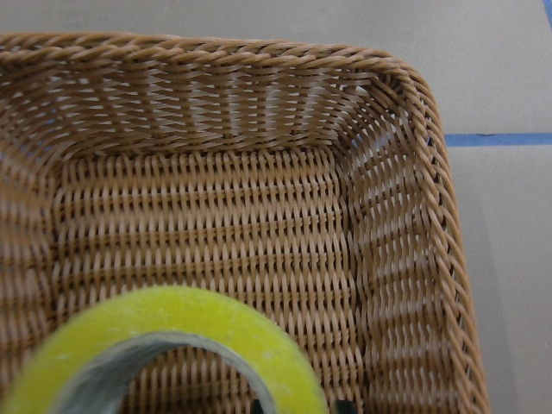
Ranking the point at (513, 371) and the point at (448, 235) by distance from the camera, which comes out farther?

The point at (513, 371).

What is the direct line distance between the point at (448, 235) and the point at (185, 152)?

Roughly 6.2 inches.

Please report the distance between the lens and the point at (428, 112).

Roughly 8.5 inches.

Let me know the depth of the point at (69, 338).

Roughly 5.1 inches.

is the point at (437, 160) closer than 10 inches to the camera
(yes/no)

Yes.

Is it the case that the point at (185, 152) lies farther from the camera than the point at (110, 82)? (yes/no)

Yes.

